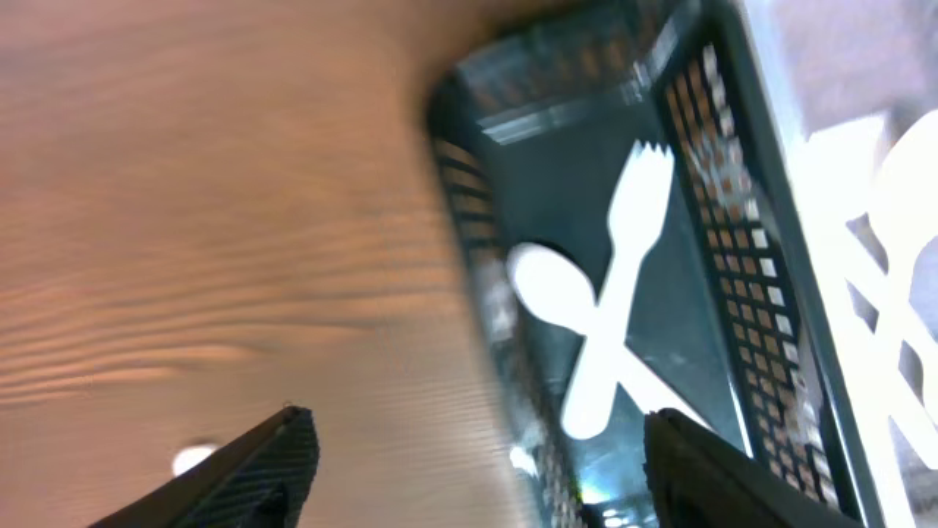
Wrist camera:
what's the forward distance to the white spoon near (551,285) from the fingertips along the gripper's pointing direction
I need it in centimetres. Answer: 16.3cm.
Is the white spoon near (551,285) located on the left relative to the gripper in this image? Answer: No.
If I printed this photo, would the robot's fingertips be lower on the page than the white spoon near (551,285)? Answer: Yes.
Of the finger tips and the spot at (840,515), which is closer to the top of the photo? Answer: The finger tips.
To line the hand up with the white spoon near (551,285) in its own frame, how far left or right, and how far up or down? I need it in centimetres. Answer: 4.4cm to the right / 5.5cm down.
